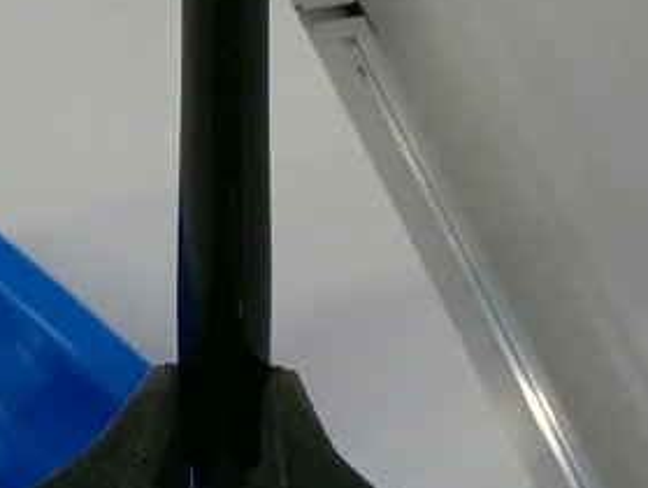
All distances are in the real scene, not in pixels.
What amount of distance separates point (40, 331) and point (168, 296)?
0.360ft

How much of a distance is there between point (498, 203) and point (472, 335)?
0.07 meters

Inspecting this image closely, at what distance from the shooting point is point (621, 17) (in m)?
0.37

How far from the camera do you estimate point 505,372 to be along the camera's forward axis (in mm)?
398

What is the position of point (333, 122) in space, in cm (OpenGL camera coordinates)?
(0.3, 5.2, -39.3)

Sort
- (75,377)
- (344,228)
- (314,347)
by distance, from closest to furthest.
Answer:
1. (75,377)
2. (314,347)
3. (344,228)

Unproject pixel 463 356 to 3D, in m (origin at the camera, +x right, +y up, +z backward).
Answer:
(0.056, -0.046, -0.374)

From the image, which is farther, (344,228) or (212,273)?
(344,228)

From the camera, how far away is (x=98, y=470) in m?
0.10

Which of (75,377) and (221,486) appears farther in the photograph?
(75,377)

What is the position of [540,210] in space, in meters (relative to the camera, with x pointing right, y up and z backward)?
(0.098, 0.015, -0.426)

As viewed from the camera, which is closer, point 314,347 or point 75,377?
point 75,377

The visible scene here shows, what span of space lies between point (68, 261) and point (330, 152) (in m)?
0.13

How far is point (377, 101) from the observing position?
0.43 meters

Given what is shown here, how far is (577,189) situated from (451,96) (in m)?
0.08

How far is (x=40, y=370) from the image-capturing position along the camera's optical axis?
23.0 cm

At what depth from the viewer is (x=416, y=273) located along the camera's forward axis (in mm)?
380

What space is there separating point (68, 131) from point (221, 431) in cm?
22.3

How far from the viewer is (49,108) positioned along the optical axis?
33.0cm

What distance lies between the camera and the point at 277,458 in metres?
0.10

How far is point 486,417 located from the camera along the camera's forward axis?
367 millimetres

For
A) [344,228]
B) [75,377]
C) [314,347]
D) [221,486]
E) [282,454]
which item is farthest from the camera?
[344,228]

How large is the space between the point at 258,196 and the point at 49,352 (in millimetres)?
109
